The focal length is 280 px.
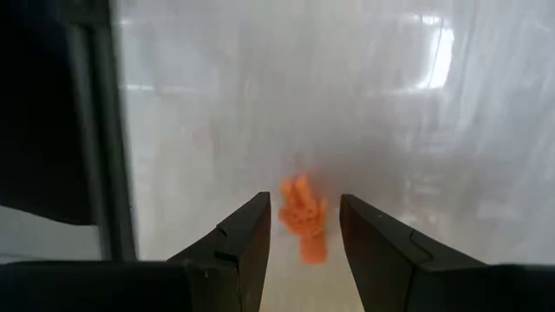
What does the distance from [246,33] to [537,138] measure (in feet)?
0.307

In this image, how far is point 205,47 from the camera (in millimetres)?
92

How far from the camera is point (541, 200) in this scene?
87mm

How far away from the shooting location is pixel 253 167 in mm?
101

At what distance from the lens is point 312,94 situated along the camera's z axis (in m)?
0.090

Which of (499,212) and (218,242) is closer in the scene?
(218,242)

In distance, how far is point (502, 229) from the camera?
9.1 cm

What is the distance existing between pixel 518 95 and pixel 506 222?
0.040 meters

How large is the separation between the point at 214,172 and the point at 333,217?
0.153 ft

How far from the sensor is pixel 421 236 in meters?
0.070

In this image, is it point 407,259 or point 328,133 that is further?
point 328,133

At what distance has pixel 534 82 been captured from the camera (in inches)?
3.17

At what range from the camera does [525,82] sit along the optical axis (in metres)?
0.081

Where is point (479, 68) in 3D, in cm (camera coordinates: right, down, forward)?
(5.8, -2.6, 8.2)

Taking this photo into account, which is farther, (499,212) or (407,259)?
(499,212)

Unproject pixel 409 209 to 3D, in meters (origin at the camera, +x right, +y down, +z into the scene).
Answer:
(0.043, 0.017, 0.095)

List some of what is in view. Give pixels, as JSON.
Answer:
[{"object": "small orange trinket", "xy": [303, 215]}]

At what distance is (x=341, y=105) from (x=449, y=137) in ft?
0.114
